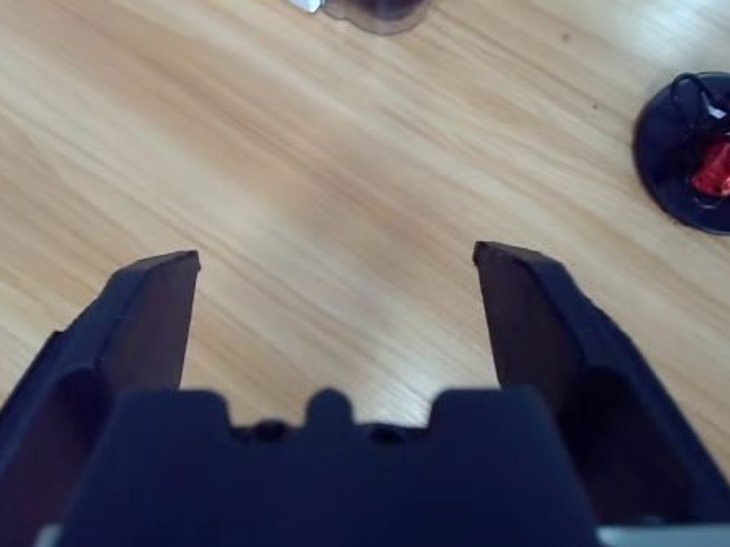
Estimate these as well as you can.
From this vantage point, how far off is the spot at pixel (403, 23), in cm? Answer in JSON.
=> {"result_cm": 33.9}
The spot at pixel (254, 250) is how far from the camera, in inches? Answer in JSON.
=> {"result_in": 12.8}
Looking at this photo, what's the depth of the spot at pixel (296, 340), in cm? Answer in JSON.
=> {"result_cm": 31.7}
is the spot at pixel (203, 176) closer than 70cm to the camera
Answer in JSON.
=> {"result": true}
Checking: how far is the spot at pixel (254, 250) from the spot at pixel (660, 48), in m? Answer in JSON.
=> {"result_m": 0.314}
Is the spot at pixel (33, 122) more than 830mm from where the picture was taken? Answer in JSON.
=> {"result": false}
